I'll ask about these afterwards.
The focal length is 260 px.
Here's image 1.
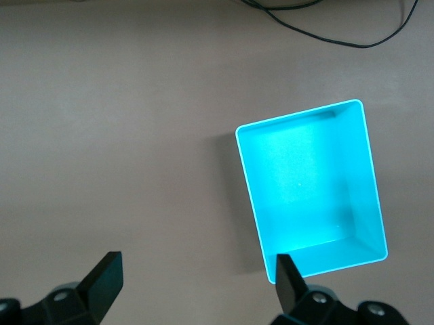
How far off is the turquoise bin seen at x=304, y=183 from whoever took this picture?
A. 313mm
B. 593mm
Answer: B. 593mm
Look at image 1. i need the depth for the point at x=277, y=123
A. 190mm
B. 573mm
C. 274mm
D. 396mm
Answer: B. 573mm
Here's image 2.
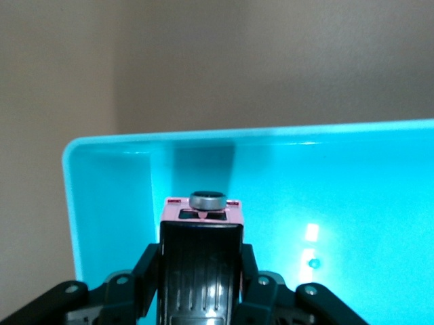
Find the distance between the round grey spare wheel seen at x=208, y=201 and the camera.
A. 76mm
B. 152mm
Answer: B. 152mm
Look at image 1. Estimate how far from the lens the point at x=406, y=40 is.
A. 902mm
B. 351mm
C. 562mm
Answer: C. 562mm
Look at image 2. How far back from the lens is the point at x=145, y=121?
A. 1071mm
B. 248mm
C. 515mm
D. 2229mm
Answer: B. 248mm
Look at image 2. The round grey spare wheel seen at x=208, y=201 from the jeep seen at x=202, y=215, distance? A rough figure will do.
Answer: 9mm.
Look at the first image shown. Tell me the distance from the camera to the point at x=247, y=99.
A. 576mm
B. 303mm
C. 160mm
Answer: A. 576mm
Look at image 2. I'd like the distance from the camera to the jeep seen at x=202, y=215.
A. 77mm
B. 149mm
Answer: B. 149mm
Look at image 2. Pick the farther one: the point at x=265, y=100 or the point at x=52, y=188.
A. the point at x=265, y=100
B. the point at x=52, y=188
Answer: B. the point at x=52, y=188
